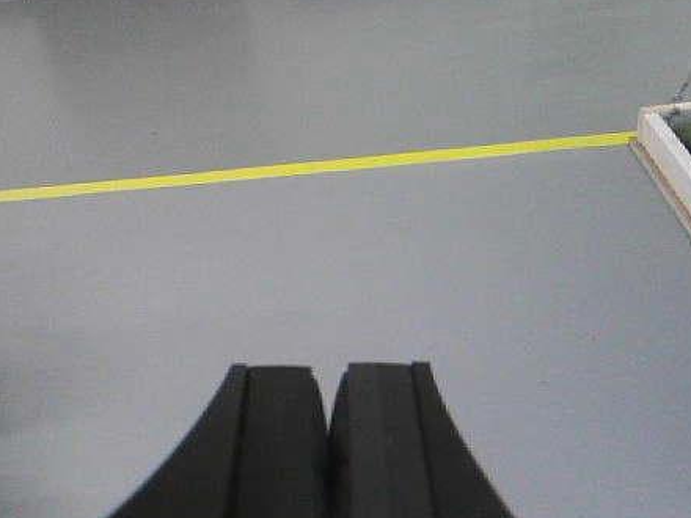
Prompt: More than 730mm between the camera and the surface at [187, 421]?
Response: yes

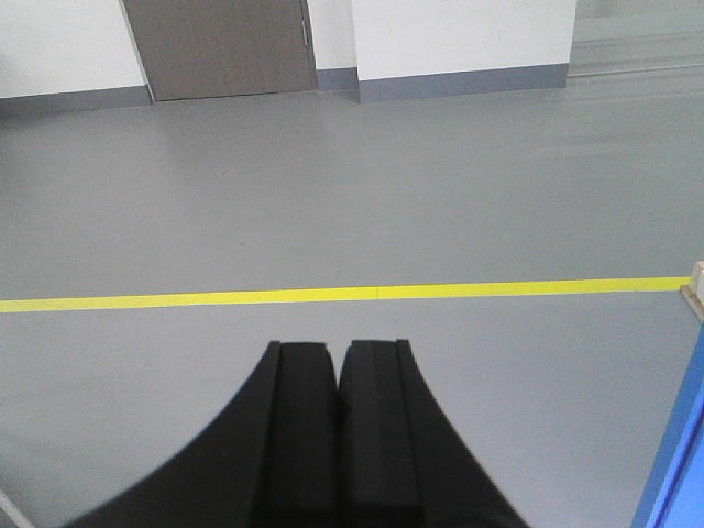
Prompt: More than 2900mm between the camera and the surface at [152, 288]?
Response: no

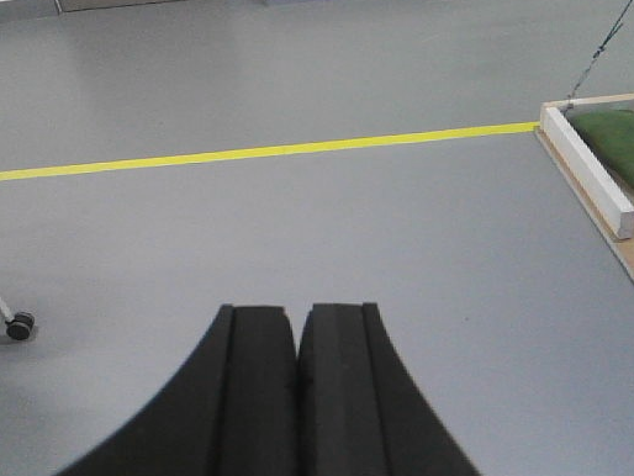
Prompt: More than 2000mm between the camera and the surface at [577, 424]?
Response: no

